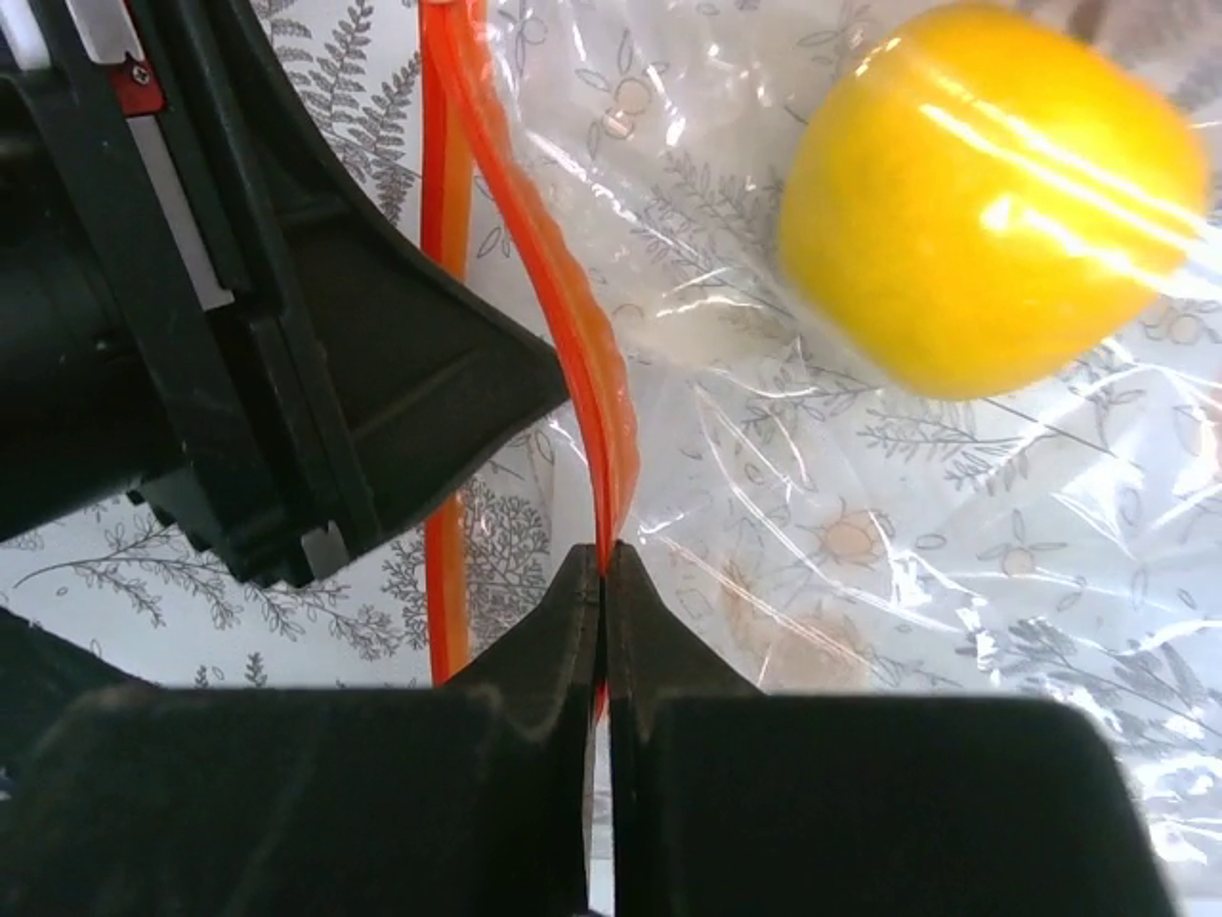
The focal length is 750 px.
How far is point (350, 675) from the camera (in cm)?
24.0
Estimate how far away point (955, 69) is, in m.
0.142
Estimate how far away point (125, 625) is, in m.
0.243
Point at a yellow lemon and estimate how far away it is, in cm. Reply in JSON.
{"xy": [995, 195], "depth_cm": 13.7}
